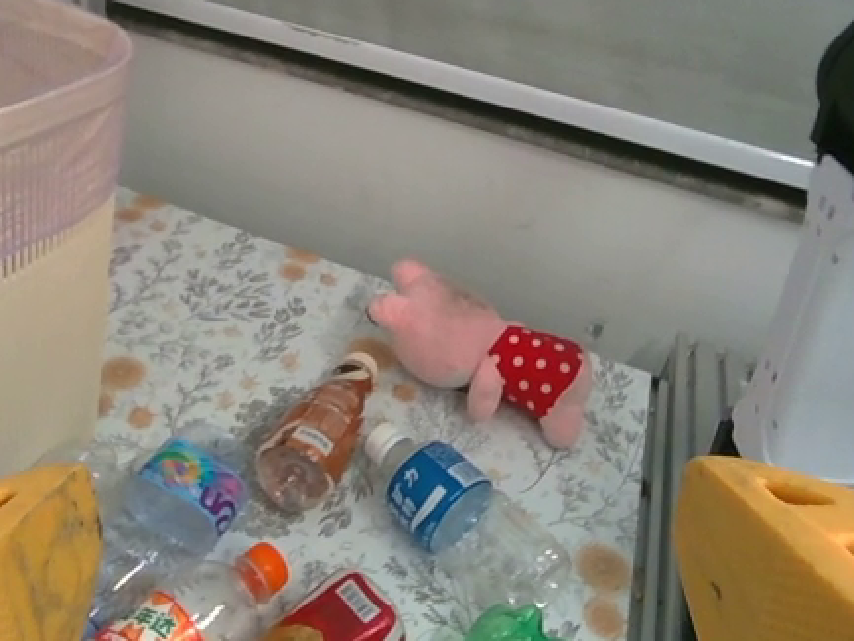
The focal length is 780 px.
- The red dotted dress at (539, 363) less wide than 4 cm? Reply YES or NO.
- NO
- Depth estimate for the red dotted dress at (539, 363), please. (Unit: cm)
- 64.4 cm from the camera.
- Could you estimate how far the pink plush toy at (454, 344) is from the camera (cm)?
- About 65.2 cm.
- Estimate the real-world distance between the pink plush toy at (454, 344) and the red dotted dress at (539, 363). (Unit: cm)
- I'd say 7.2 cm.
